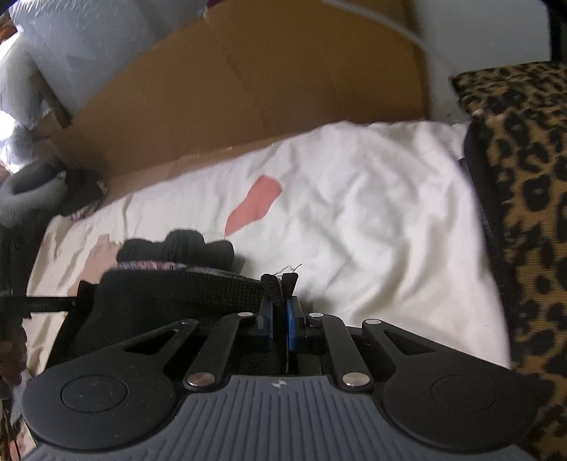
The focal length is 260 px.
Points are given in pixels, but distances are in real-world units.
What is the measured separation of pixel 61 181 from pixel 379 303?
804 millimetres

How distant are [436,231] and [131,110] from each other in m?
0.52

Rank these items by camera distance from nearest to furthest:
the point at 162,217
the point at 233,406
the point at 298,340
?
the point at 233,406 → the point at 298,340 → the point at 162,217

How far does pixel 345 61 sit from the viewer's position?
23.9 centimetres

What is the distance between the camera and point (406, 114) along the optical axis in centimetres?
27.0

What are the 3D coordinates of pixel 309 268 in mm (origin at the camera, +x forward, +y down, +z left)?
(199, 21, -22)

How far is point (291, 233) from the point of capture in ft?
0.74

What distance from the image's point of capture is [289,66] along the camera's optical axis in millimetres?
266

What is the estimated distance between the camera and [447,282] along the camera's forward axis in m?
0.15

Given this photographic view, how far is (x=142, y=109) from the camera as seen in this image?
1.295 ft

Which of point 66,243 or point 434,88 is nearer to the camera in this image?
point 434,88

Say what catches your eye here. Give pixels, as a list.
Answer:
- leopard-print cushion (524, 212)

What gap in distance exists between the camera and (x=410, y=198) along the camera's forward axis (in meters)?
0.20

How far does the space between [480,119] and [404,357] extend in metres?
0.17

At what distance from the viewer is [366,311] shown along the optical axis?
157mm

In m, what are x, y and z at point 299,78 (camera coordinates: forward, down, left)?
(0.277, -0.196, -0.024)

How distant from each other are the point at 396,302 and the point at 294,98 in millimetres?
273

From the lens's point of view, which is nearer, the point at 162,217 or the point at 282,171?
the point at 282,171
